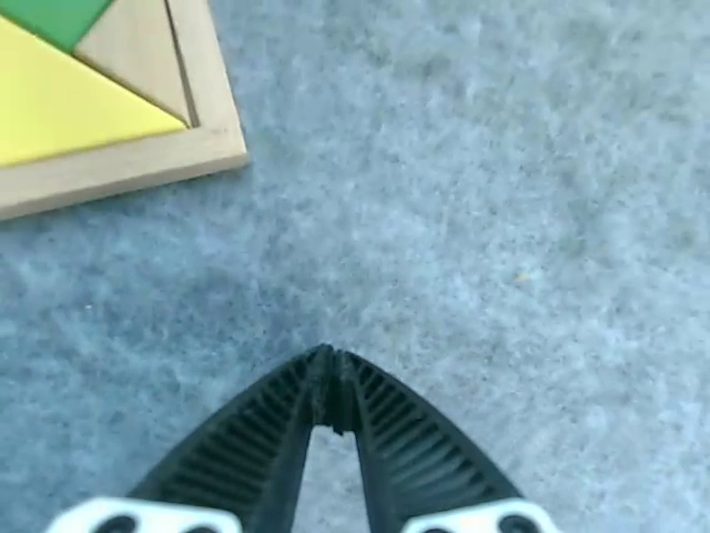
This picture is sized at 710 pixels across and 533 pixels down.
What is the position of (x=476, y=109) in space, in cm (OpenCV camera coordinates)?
(3.2, -4.7, 15.0)

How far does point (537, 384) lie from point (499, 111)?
3.18 inches

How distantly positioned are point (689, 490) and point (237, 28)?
18.4cm

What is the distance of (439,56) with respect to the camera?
0.491 ft

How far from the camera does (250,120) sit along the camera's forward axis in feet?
0.45

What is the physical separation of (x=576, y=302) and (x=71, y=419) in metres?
0.14

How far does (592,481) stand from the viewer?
0.458 feet

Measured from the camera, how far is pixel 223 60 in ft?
0.44

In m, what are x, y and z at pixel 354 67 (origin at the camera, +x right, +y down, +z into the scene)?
(-0.004, -0.058, 0.145)

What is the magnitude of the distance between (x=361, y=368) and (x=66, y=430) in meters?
0.07

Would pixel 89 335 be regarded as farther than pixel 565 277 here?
No

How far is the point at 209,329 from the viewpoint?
0.13m

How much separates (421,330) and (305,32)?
91mm

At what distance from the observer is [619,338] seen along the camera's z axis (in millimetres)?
147

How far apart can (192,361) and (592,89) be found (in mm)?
143

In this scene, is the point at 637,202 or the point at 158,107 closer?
the point at 158,107

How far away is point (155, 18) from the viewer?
13.1 cm

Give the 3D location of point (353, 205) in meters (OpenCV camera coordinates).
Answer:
(-0.004, -0.017, 0.139)

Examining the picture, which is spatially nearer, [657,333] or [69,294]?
[69,294]

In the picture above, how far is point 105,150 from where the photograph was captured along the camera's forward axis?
124mm

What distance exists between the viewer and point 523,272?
14.5 cm
